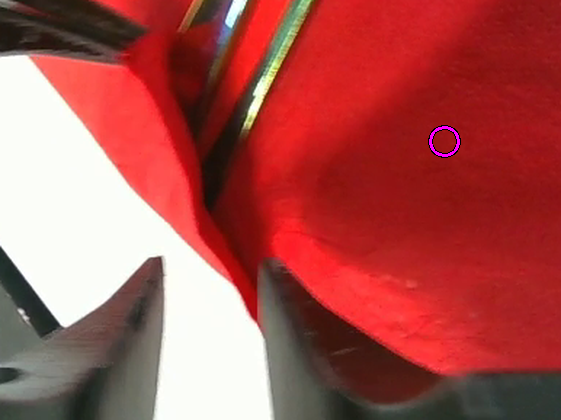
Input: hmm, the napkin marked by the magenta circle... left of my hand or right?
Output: right
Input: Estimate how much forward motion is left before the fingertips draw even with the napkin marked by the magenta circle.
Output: about 8 millimeters
